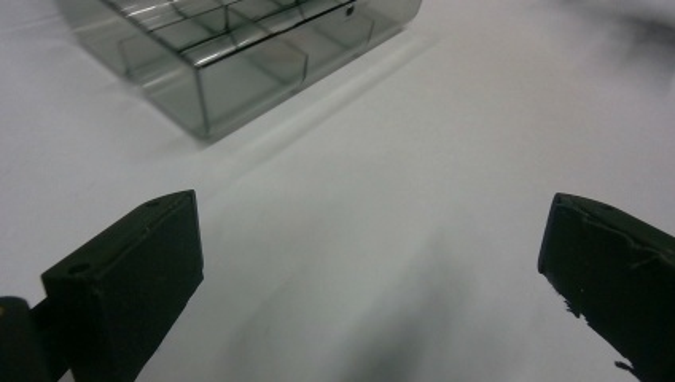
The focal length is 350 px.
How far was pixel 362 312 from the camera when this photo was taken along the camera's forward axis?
0.129m

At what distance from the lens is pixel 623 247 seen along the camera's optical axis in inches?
2.54

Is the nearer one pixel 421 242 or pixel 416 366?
pixel 416 366

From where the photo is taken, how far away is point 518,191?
7.00 inches

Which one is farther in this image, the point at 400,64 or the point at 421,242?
the point at 400,64

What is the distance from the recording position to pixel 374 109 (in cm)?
19.8

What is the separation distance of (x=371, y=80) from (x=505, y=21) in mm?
165

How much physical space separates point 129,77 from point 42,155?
0.054 metres

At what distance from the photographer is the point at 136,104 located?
0.172 metres

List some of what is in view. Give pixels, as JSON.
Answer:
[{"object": "box", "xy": [230, 48]}]

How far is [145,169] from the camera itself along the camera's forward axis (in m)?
0.151

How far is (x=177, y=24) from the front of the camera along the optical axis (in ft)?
0.694

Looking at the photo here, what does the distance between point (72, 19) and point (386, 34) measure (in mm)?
181

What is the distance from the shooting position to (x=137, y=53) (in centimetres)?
15.1

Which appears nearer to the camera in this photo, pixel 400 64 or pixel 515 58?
pixel 400 64

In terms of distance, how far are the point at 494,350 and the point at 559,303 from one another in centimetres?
4.0

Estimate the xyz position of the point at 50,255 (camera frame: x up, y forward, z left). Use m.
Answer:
(-0.023, 0.123, 0.103)

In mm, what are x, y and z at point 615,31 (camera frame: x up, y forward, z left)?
(148, 316, -256)
